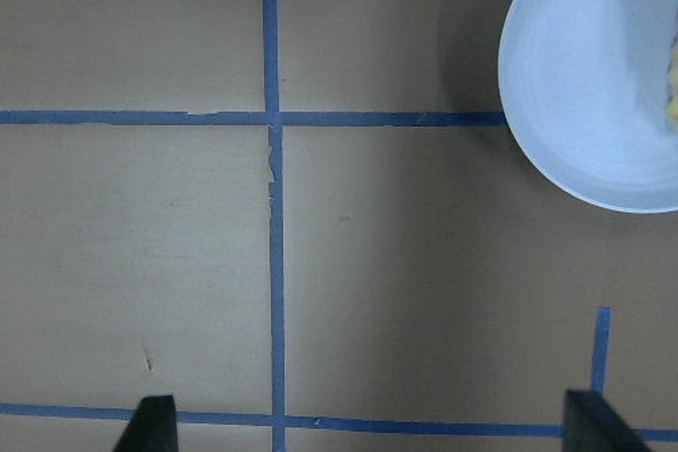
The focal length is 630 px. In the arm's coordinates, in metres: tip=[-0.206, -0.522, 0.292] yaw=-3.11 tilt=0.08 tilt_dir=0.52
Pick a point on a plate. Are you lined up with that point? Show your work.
Plate: at (592, 17)
Spot straight below the gripper: (367, 194)
Offset right in the image ~ 0.152 m
Offset up in the image ~ 0.120 m
Image right, in the arm's axes = (cos(yaw), sin(yaw)) = (cos(-3.11), sin(-3.11)) = (-1.000, -0.032)
Image up, in the arm's axes = (-sin(yaw), cos(yaw)) = (0.032, -1.000)
Move = offset right * image right + offset up * image up = 0.152 * (-1.000, -0.032) + 0.120 * (0.032, -1.000) = (-0.148, -0.125) m
Target = tip + move = (-0.206, -0.522) + (-0.148, -0.125) = (-0.354, -0.647) m
Length of the move = sqrt((-0.148)**2 + (-0.125)**2) = 0.194 m
Lined up (within 0.02 m)? 0.194 >= 0.02, so no
